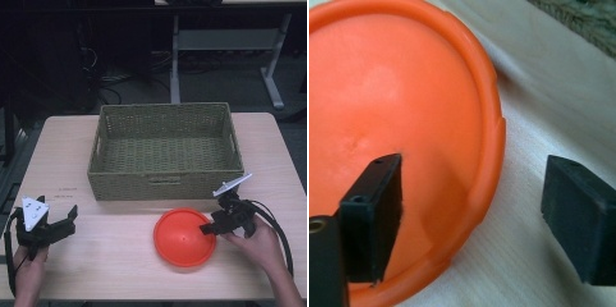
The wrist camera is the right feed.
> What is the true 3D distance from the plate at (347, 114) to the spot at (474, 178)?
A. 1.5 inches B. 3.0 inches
B.
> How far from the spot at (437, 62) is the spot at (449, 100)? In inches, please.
0.8 inches.
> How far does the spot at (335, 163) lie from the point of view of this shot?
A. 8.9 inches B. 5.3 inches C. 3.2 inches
B.
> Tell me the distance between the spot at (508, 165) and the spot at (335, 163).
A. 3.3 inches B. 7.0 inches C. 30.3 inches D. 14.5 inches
A.
